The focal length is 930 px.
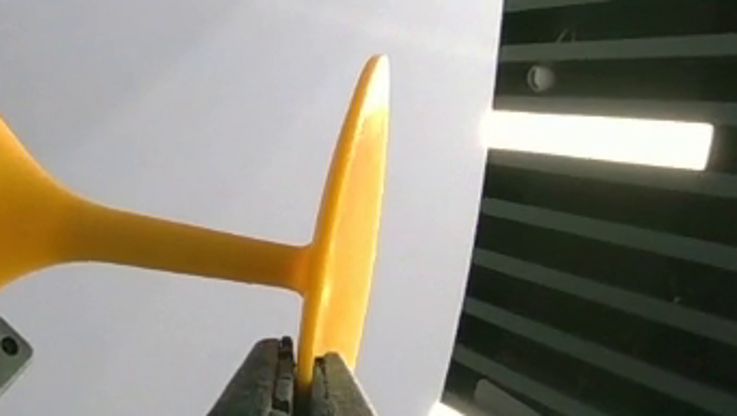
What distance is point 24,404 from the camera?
28.27 inches

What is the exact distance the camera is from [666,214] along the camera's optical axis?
2369 millimetres

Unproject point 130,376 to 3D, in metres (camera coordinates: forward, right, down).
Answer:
(0.754, -0.197, 0.139)

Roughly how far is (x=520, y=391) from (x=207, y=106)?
2.08 m

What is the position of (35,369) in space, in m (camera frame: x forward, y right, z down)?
(0.719, -0.265, 0.128)

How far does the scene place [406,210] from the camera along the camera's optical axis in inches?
32.71

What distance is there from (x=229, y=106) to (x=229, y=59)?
38mm

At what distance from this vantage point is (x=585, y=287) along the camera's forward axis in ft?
8.39

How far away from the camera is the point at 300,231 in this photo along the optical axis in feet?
2.62

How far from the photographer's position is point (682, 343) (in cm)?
228.4

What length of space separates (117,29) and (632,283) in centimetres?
195.6

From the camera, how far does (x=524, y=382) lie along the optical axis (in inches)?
105.26

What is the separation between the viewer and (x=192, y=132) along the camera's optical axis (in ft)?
2.48

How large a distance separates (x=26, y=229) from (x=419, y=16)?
0.71m

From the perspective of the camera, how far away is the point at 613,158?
234.3cm

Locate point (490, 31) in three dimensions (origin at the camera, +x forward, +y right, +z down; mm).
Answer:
(862, 109, -159)

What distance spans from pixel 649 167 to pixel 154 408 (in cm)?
174.2
